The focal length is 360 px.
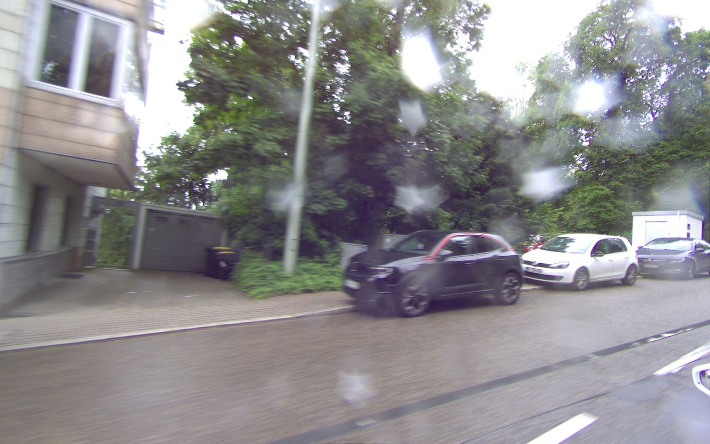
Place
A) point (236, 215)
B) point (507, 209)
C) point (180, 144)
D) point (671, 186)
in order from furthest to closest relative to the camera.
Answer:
point (671, 186), point (180, 144), point (236, 215), point (507, 209)

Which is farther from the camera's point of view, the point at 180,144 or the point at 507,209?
the point at 180,144

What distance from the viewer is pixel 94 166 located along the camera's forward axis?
304 inches

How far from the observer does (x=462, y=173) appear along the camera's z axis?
12.3 m

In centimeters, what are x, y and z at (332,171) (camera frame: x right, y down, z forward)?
(-69, -141, 994)

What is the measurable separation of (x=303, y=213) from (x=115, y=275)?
5.95 metres

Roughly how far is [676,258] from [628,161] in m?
22.9

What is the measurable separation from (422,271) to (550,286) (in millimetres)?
5562

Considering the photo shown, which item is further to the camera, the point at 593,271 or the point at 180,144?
the point at 180,144

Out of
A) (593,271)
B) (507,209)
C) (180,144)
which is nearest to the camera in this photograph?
(593,271)

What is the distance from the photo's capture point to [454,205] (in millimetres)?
12991

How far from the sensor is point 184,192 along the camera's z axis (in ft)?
70.8

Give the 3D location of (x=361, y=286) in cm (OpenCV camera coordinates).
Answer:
(7, 110, 677)

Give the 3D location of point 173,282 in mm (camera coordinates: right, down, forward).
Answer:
(-5328, 1599, 10527)

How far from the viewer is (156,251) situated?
43.3 feet

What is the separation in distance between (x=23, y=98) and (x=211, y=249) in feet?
25.1

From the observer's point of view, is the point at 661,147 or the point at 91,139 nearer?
the point at 91,139

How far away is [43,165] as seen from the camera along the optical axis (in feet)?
25.7

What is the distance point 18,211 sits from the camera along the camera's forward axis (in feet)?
22.1

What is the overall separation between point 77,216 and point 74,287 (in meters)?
3.56

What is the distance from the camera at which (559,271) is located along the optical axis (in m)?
9.95

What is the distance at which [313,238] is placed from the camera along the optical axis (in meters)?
9.93

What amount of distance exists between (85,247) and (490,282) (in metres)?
12.7
